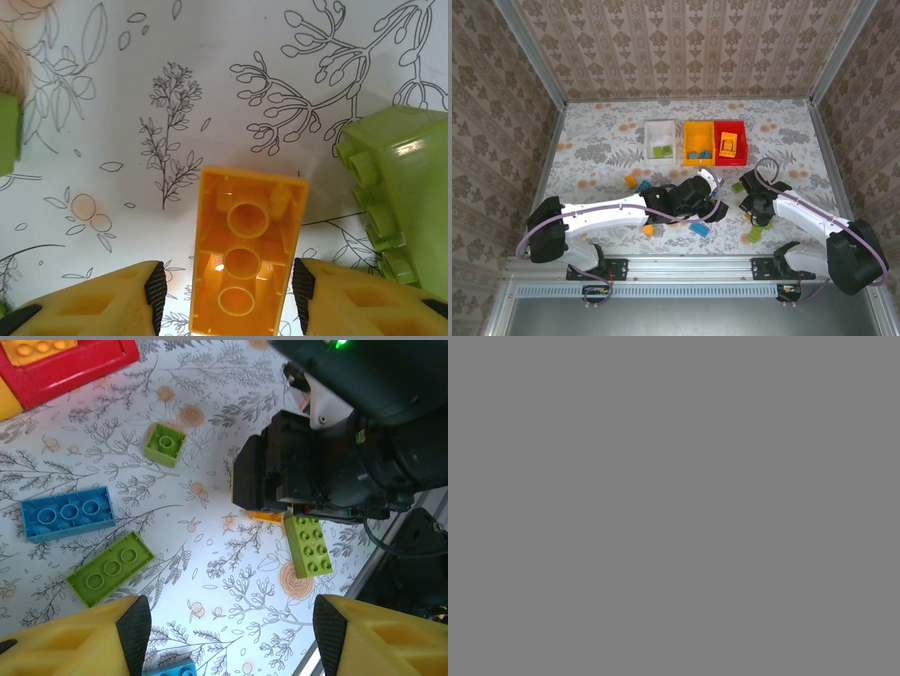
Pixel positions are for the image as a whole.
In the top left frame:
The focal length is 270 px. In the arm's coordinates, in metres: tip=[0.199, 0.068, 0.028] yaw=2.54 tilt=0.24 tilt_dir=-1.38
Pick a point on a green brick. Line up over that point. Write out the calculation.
Green brick: pixel (399, 196)
Spot straight below the gripper: (229, 272)
Offset right in the image: about 0.044 m
Offset up in the image: about 0.034 m
Image right, in the arm's axes = (cos(yaw), sin(yaw)) = (cos(2.54), sin(2.54)) = (-0.824, 0.566)
Image up, in the arm's axes = (-sin(yaw), cos(yaw)) = (-0.566, -0.824)
Move = offset right * image right + offset up * image up = 0.044 * (-0.824, 0.566) + 0.034 * (-0.566, -0.824) = (-0.055, -0.003) m
Goal = tip + move = (0.199, 0.068) + (-0.055, -0.003) = (0.144, 0.065) m
Distance to move = sqrt((-0.055)^2 + (-0.003)^2) = 0.055 m
Already lined up (within 0.02 m)? 0.055 >= 0.02, so no
